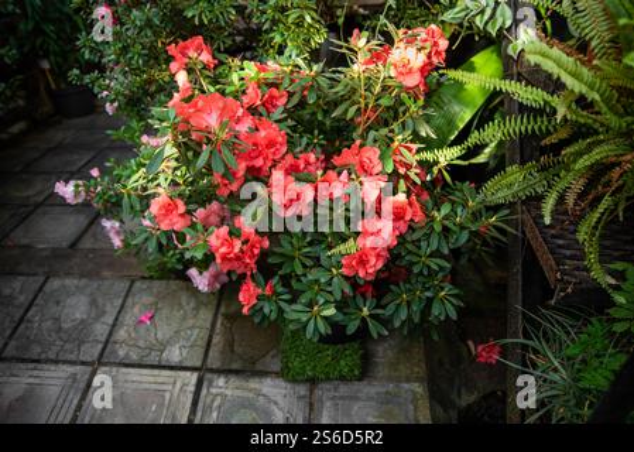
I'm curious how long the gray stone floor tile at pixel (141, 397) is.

~29 cm.

